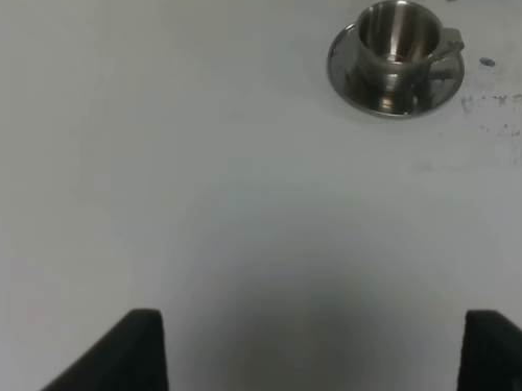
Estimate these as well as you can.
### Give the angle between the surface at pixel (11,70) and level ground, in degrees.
0

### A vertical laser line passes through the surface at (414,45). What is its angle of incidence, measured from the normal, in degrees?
63

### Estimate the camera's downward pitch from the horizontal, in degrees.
60

